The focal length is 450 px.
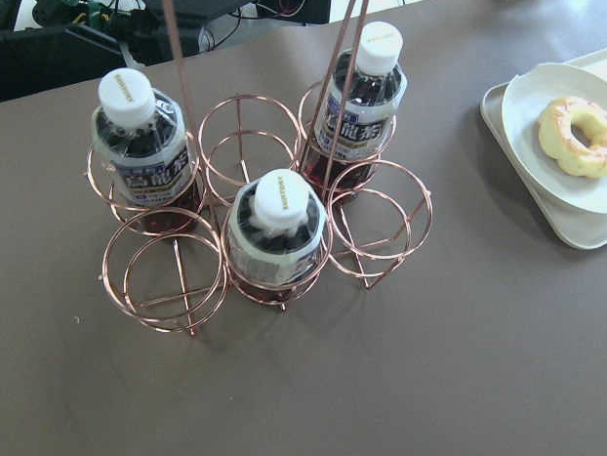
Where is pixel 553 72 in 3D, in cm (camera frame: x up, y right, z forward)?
(19.4, 31.3, 56.8)

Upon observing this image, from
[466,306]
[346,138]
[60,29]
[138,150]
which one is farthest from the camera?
[60,29]

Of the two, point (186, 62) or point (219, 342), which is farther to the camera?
point (186, 62)

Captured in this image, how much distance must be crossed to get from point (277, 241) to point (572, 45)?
0.55m

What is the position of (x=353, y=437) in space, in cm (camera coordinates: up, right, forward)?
(-19.2, 4.6, 41.3)

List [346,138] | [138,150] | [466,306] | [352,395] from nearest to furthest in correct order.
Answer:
1. [138,150]
2. [346,138]
3. [352,395]
4. [466,306]

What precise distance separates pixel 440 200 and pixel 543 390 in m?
0.22

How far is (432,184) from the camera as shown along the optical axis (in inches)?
20.29

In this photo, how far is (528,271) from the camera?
0.49 meters

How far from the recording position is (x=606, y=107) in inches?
22.52

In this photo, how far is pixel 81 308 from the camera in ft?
1.39

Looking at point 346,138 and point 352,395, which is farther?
point 352,395

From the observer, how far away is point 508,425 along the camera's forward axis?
432mm

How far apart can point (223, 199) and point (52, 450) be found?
27.0 cm

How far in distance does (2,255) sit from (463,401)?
463mm

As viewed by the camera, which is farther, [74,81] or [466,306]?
[74,81]

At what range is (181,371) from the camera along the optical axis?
0.41 m

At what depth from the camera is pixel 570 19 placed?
24.86 inches

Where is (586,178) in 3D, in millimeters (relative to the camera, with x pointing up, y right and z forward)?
(59, 334, 533)

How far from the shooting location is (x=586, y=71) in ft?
1.87

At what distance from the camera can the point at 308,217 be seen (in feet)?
1.02

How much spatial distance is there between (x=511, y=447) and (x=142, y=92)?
0.44 meters

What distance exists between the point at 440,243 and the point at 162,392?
0.32 metres
